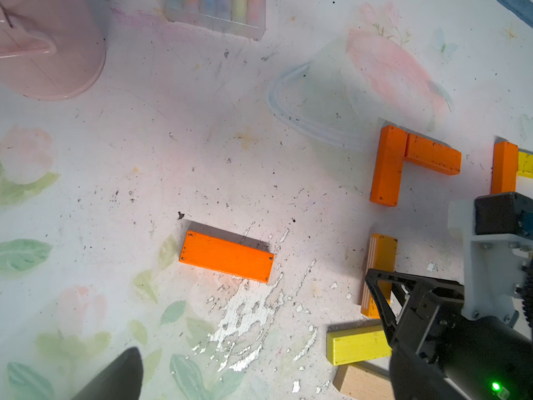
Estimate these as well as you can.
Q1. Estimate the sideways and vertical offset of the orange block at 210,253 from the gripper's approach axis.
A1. 5.2 cm left / 6.4 cm down

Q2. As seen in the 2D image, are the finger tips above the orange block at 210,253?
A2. No

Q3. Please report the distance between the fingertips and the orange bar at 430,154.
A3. Around 33.4 cm

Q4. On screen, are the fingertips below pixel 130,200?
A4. Yes

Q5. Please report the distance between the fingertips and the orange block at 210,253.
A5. Around 16.1 cm

